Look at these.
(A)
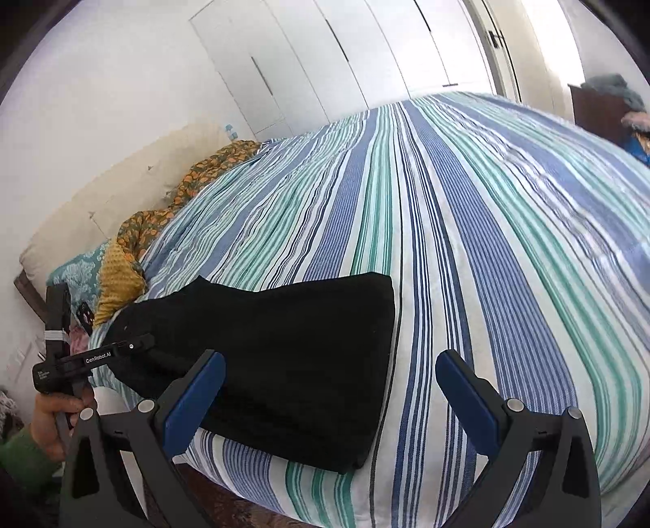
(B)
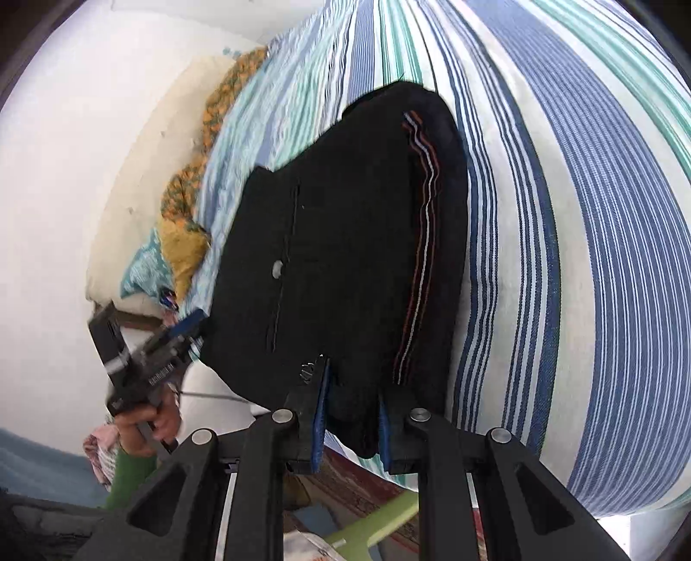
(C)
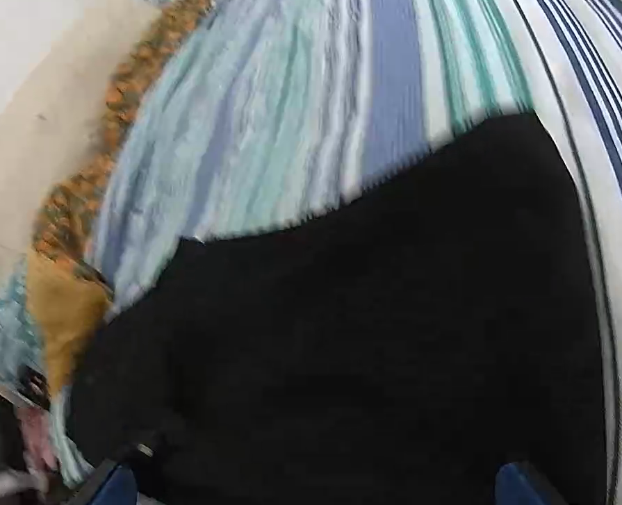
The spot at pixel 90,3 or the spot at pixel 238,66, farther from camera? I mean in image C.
Of the spot at pixel 90,3 and the spot at pixel 238,66, the camera is farther from the spot at pixel 90,3.

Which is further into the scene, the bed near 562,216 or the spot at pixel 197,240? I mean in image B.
Checking the bed near 562,216 against the spot at pixel 197,240, the farther from the camera turns out to be the spot at pixel 197,240.

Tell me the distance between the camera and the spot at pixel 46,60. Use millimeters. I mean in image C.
The spot at pixel 46,60 appears at a camera distance of 1240 millimetres.

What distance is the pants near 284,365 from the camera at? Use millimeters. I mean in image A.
The image puts the pants near 284,365 at a depth of 203 millimetres.

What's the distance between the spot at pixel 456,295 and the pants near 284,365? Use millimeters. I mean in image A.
The vector from the spot at pixel 456,295 to the pants near 284,365 has a length of 163 millimetres.

